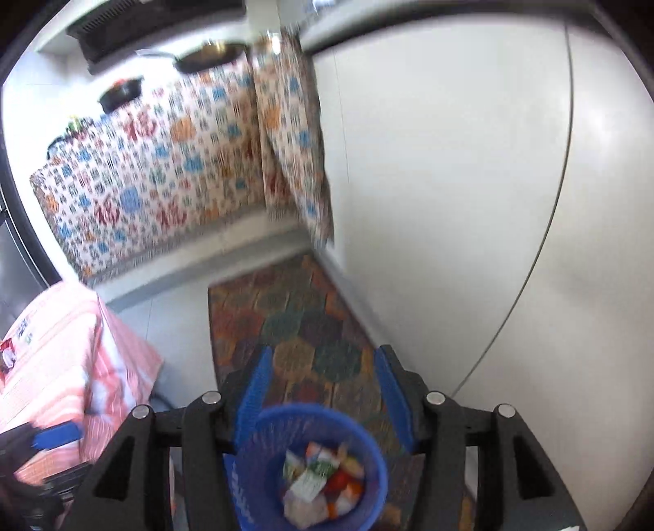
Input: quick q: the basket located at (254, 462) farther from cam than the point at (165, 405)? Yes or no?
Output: no
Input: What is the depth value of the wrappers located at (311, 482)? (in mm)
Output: approximately 350 millimetres
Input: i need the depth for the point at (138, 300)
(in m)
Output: approximately 0.917 metres
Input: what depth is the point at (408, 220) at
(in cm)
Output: approximately 39.6 centimetres
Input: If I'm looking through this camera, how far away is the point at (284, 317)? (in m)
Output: approximately 0.820 metres
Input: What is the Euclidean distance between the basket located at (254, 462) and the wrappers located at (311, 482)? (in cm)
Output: approximately 11.3 centimetres
